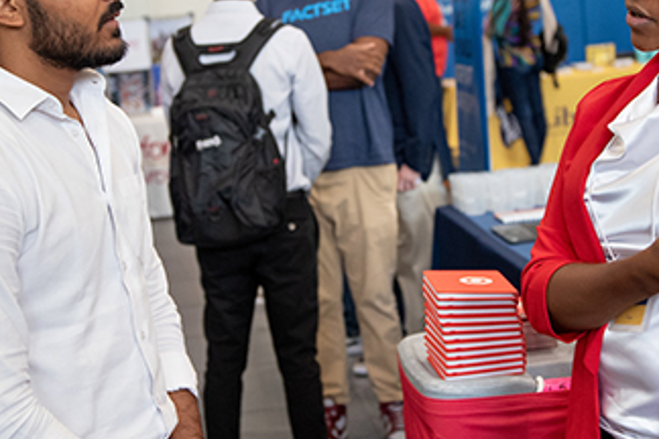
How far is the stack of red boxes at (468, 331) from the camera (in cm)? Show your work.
Edges: (474, 270), (474, 375)
Physical size ≈ 19.6 cm
Size in the image = 375 − 270 = 105 px
Focal length ≈ 1050 px
Distance = focal length × physical size / size in the image = 1050 × 19.6 / 105 = 196.0 cm
